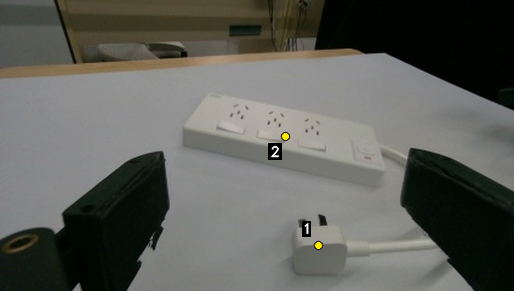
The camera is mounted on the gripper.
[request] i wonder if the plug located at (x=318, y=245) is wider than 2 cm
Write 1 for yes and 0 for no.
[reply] 1
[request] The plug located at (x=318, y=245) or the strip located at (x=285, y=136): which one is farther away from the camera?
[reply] strip
